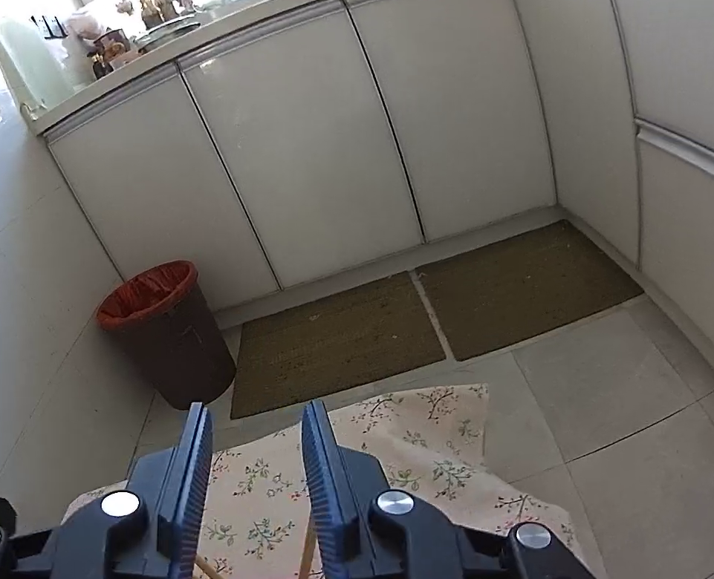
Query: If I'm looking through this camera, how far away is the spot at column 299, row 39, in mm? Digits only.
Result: 898
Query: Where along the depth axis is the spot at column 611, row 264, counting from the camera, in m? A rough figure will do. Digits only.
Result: 1.03
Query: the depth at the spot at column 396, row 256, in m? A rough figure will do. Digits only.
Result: 1.22
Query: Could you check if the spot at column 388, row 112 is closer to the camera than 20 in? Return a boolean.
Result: false
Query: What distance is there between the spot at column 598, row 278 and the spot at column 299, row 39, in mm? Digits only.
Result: 874
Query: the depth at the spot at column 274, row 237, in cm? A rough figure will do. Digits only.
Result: 114
